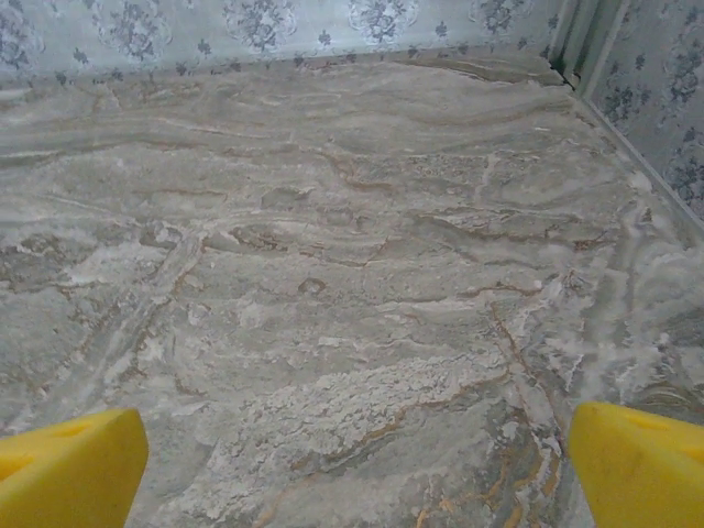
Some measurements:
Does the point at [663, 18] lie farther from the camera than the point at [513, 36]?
no
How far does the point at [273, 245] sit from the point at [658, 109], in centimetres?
Just about 33.5cm.
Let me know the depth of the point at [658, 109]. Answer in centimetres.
The point at [658, 109] sits about 35.1cm away.
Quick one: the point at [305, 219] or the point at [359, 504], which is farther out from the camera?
The point at [305, 219] is farther.
